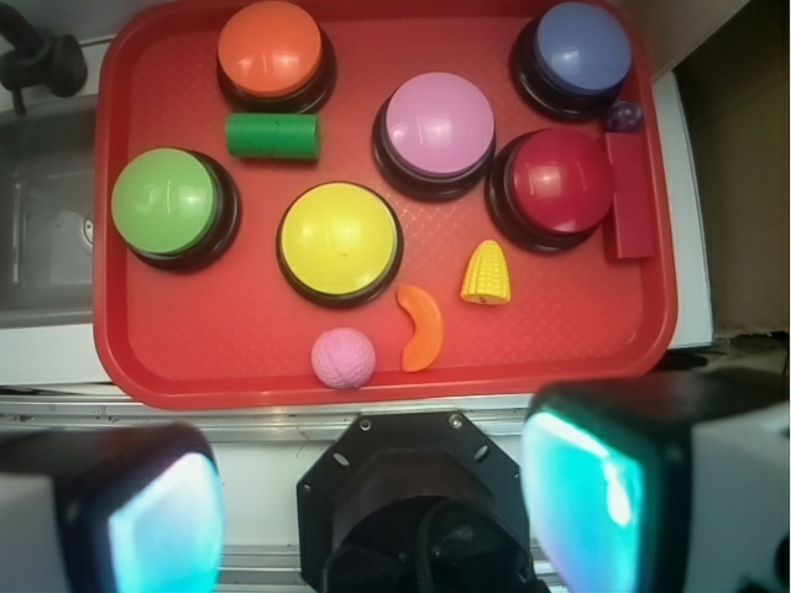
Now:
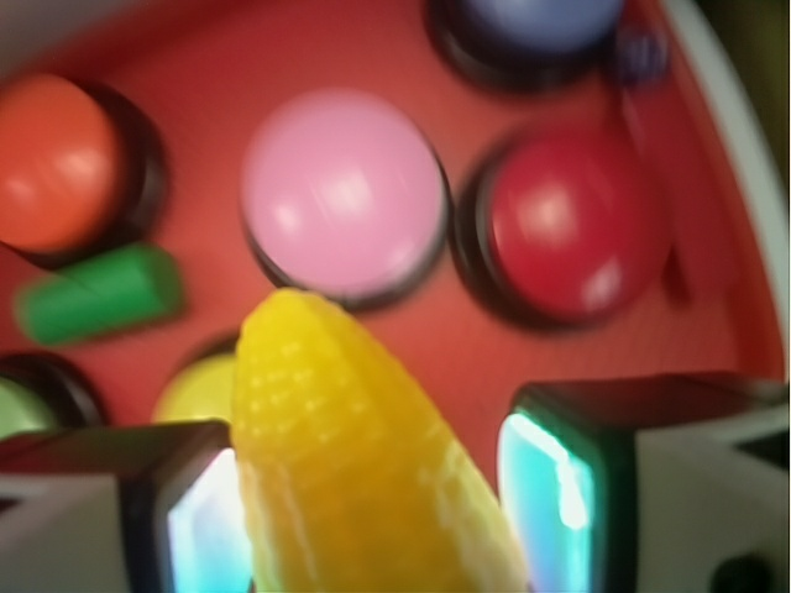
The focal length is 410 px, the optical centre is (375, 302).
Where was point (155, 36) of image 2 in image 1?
[351, 6]
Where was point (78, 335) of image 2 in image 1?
[250, 153]
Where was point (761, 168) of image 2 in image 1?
[687, 206]
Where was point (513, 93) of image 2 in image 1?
[547, 112]
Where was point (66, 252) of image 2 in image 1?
[263, 103]
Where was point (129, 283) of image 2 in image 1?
[305, 132]
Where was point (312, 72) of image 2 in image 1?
[437, 61]
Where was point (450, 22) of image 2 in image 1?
[525, 60]
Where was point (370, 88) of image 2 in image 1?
[467, 81]
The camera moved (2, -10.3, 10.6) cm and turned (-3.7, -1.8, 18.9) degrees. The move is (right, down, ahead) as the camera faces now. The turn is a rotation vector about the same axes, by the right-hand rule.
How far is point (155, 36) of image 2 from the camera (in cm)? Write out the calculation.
Match in image 1: (351, 6)
Lens distortion: too large to triangulate
Depth by eye ≈ 18.3 cm
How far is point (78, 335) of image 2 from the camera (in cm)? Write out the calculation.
Match in image 1: (250, 153)
Lens distortion: too large to triangulate
Depth by eye ≈ 17.1 cm
